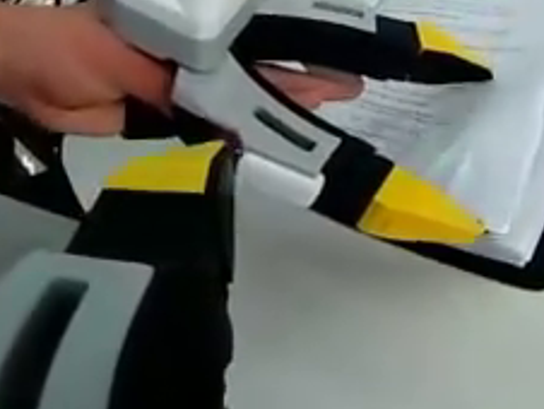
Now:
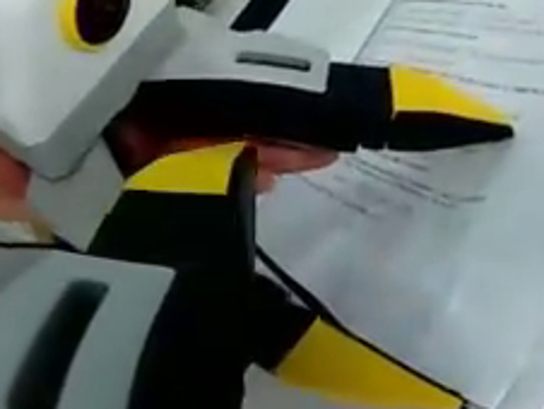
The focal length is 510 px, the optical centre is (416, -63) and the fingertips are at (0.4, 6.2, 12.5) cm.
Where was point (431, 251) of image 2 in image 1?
[437, 152]
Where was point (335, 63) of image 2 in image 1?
[378, 15]
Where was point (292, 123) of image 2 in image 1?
[347, 56]
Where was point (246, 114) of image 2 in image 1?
[316, 46]
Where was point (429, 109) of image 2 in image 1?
[443, 50]
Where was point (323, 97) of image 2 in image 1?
[374, 36]
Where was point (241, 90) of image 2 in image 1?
[317, 27]
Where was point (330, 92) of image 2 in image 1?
[379, 33]
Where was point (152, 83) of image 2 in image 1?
[260, 15]
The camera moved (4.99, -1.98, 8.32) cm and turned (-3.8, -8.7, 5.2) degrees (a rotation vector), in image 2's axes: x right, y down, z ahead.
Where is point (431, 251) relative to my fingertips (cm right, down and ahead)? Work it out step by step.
In image 1: (437, 152)
Lens distortion: too large to triangulate
Depth by eye ~ 15.2 cm
Right of the camera ~ 0.5 cm
Down from the camera ~ 10.8 cm
Offset = (right, down, depth) - fingertips = (0.5, 10.8, 15.2) - (0.4, 6.2, 12.5) = (0.1, 4.6, 2.7) cm
Between the fingers? no
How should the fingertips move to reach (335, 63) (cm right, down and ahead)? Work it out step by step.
In image 1: (378, 15)
Lens distortion: small
Without the rotation = (378, 15) rotated by (3.8, 8.7, -5.2) degrees = (461, -20)
Disparity in x = 461 - 335 = 126 px
Pixels from centre = 461 - 416 = 45 px
Depth = (focal length * move right - pixels from centre * move ahead) / disparity = (510 * 4.99 - 45 * 8.32) / 126 = (2544.9 - 374.4) / 126 = 2170.5 / 126 = 17.2 cm
Right of the camera ~ -2.8 cm
Down from the camera ~ 4.4 cm
Offset = (right, down, depth) - fingertips = (-2.8, 4.4, 17.2) - (0.4, 6.2, 12.5) = (-3.2, -1.8, 4.7) cm
Between the fingers? no
